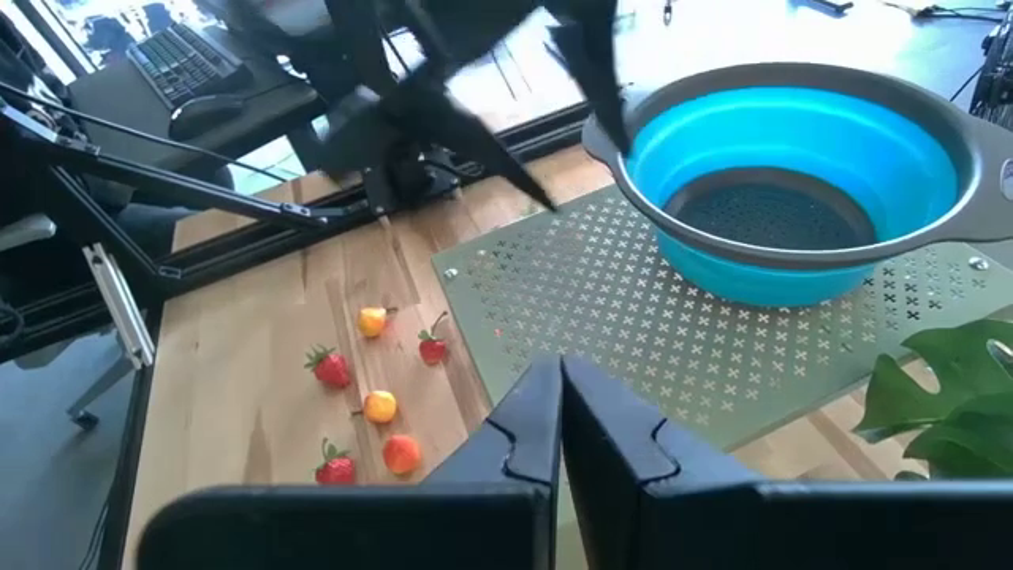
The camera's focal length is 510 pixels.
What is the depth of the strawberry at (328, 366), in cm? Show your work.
Physical size ~ 5.0 cm
Opposite edges: (312, 351), (348, 384)
Apparent size = sqrt((348 - 312)**2 + (384 - 351)**2) = 49 px
Depth = focal length * physical size / apparent size = 510 * 5.0 / 49 = 52.0 cm
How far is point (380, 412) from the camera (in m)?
0.47
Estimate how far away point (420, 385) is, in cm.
50.9
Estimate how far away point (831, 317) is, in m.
0.30
